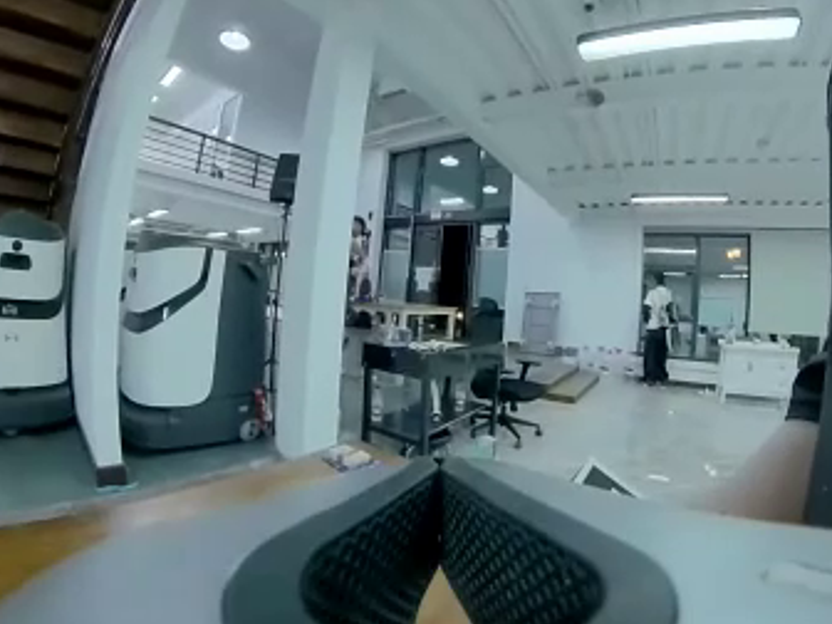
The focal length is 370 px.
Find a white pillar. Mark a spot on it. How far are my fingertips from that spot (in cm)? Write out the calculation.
Where the fingertips would meet: at (458, 447), depth ≈ 11.0 cm
White pillar: at (318, 256), depth ≈ 164.5 cm
Forward = object depth - fingertip depth = 164.5 - 11.0 = 153.5 cm
Right of the fingertips ≈ -53.1 cm
Down from the fingertips ≈ -14.6 cm
Distance = √(forward² + right² + down²) = √(153.5² + (-53.1)² + (-14.6)²) = 163.1 cm
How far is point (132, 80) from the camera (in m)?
1.111
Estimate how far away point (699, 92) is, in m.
2.095
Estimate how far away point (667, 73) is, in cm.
220.4
